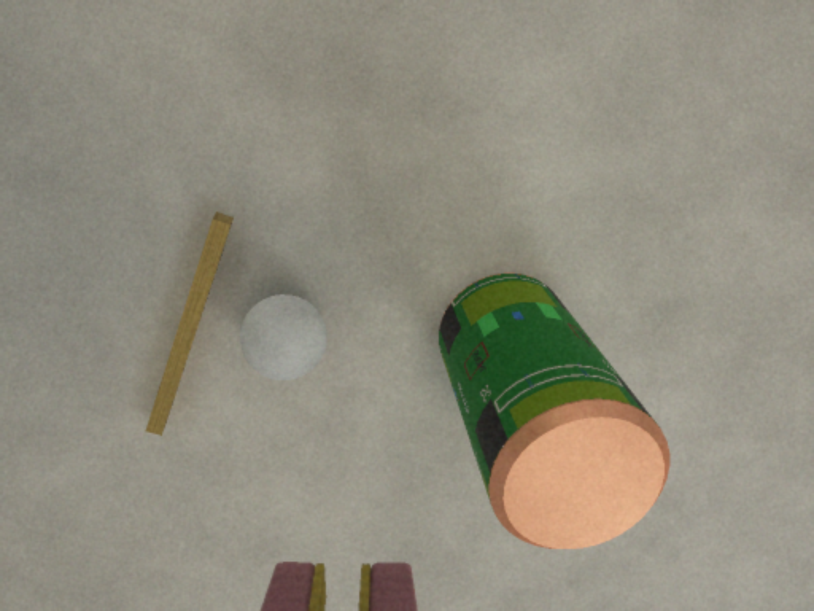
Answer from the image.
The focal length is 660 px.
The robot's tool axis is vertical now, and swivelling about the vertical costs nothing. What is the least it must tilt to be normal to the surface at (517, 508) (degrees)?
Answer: Approx. 0°.
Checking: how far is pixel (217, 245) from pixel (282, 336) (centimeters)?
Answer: Approx. 5.1 centimetres.
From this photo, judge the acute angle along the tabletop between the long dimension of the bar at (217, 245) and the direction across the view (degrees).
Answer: Approx. 67°.
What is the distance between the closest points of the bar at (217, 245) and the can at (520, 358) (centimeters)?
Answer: Approx. 11.0 centimetres.
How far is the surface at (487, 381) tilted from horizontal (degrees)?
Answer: Approx. 90°.
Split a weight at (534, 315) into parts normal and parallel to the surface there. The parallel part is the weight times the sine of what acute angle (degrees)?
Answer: Approx. 90°.
